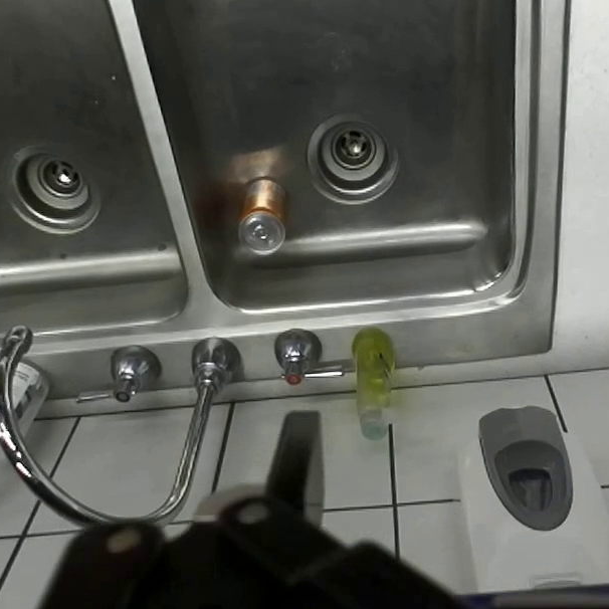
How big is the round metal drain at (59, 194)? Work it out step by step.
Actual size: about 10.9 cm
Endpoints: (9, 184), (98, 203)
Apparent size = sqrt((98 - 9)^2 + (203 - 184)^2) = 91 px
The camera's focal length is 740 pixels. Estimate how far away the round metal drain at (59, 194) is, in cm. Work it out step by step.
Depth = focal length * actual size / apparent size = 740 * 10.9 / 91 = 88.6 cm
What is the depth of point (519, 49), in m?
0.716
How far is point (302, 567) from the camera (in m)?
0.098
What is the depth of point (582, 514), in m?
0.662
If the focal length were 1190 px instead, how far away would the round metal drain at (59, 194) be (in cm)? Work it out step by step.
Depth = focal length * actual size / apparent size = 1190 * 10.9 / 91 = 142.5 cm
